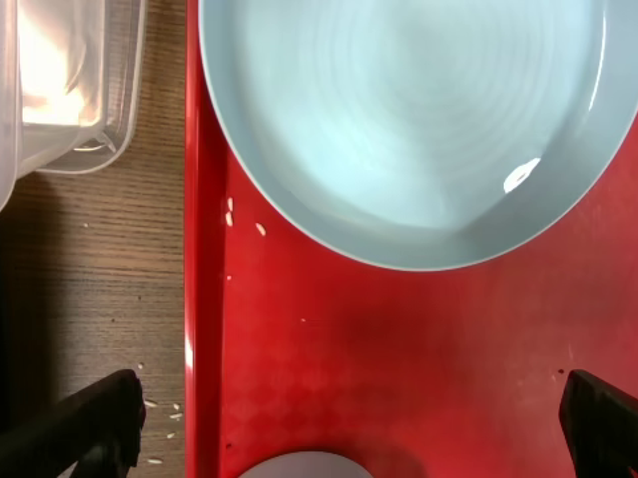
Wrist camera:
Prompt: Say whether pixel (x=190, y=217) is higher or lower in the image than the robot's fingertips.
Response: In the image, pixel (x=190, y=217) appears higher than the robot's fingertips.

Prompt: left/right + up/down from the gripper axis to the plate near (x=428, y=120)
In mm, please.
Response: It needs 33 millimetres right and 36 millimetres up.

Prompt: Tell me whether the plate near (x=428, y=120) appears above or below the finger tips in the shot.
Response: The plate near (x=428, y=120) appears above the finger tips in the shot.

